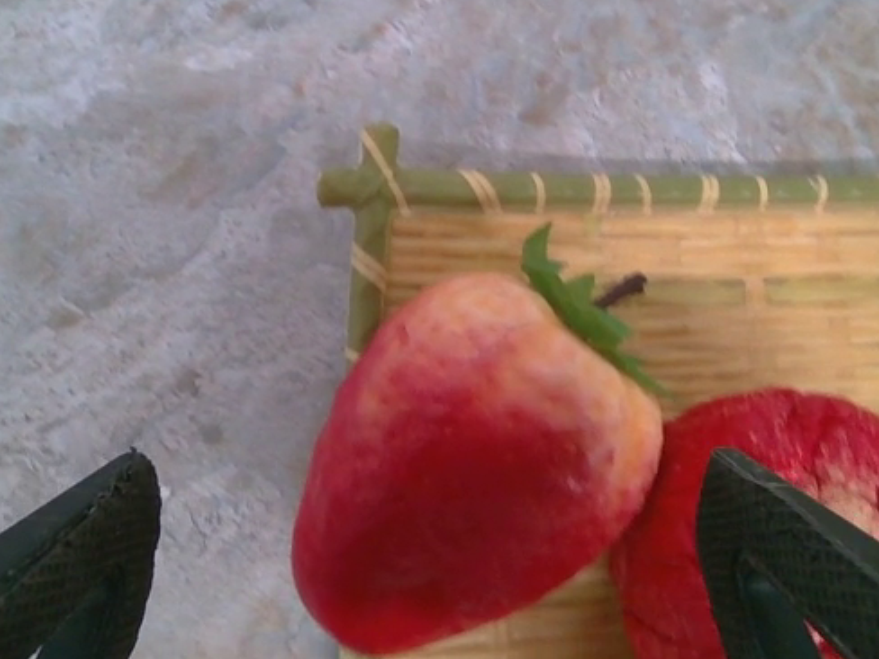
Planning a pinch grasp on the strawberry near (x=483, y=460): how wide is it?
1. 5.9 inches
2. 2.9 inches
2
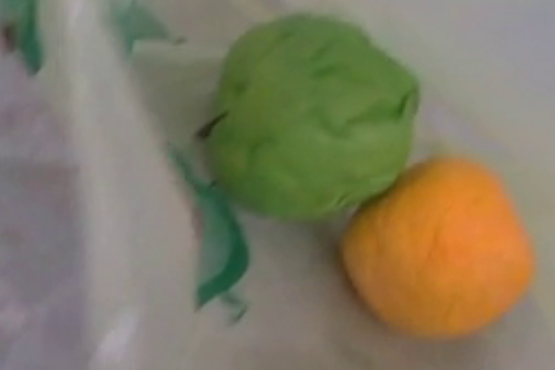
Planning a pinch grasp on the orange near (x=439, y=254): how wide is it?
1. 2.4 inches
2. 4.9 inches
3. 0.6 inches
4. 1.2 inches
1
